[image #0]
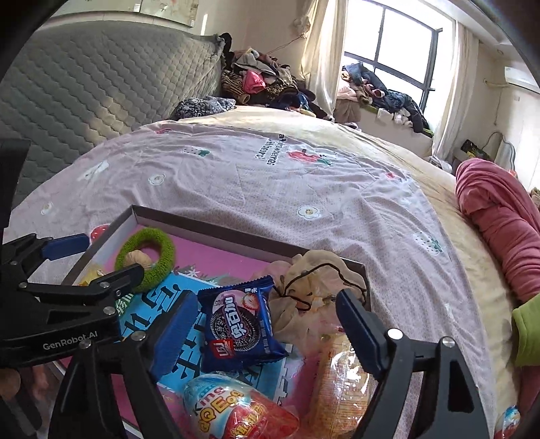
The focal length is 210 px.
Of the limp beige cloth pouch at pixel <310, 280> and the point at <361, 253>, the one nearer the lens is the limp beige cloth pouch at pixel <310, 280>.
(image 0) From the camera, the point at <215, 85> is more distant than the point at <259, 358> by 1010 mm.
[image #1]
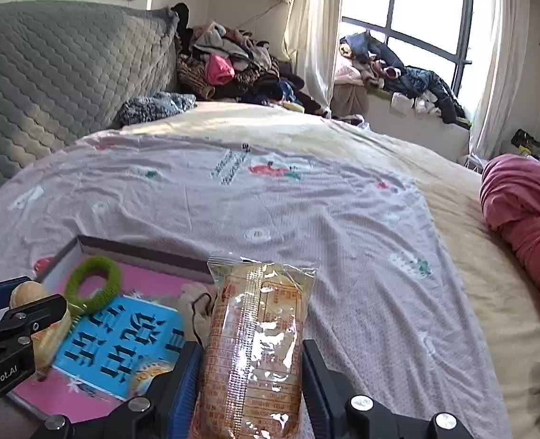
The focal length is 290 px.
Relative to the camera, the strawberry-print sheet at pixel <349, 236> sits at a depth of 445 mm.
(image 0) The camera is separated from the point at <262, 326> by 141 mm.
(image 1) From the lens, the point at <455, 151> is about 2347 mm away.
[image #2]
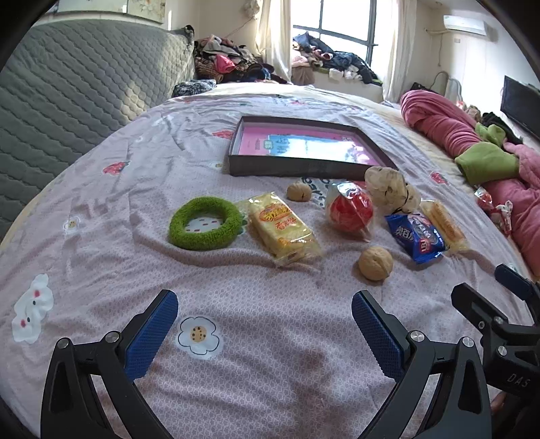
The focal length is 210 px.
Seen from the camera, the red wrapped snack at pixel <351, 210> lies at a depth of 193 mm.
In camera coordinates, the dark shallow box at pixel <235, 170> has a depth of 316 mm.
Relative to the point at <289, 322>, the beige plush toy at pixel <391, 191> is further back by 91 mm.
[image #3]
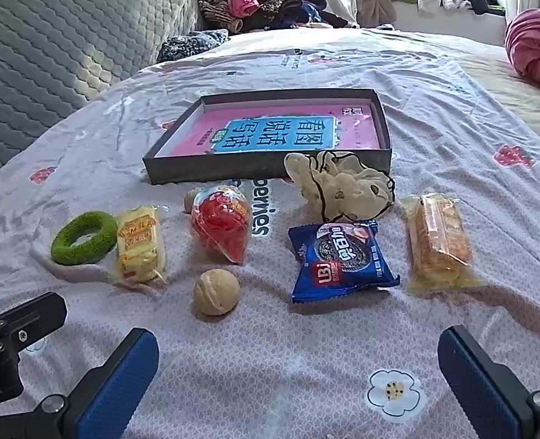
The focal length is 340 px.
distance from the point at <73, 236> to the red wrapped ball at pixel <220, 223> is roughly 193 mm
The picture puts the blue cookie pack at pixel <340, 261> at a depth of 224 mm.
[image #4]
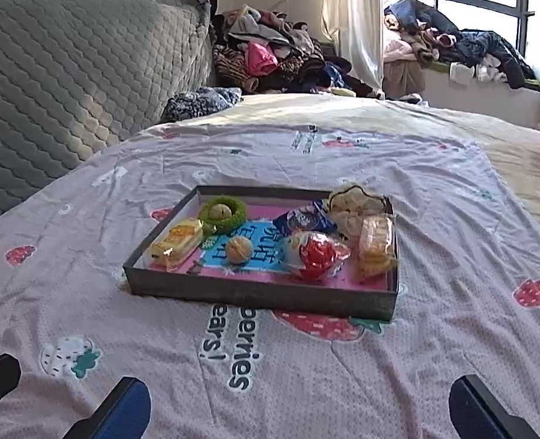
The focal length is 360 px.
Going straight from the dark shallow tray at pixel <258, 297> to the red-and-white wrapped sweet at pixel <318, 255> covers 76 mm.
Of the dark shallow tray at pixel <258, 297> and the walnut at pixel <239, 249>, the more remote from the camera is the walnut.
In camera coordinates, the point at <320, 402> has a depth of 245 mm.
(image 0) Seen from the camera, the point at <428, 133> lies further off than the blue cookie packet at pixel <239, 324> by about 1666 mm.
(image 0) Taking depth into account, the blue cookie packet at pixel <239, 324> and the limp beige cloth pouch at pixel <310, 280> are 70 mm apart.
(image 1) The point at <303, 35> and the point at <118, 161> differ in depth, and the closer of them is the point at <118, 161>.
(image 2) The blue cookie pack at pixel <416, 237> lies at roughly 192 mm from the camera.
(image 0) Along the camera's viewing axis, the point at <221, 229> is 232 mm out.
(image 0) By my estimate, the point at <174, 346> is 73 mm from the camera.
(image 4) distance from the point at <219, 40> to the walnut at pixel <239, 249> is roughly 1837 mm
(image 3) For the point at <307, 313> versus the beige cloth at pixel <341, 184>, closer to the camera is the point at <307, 313>.
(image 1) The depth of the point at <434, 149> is 2399 mm.
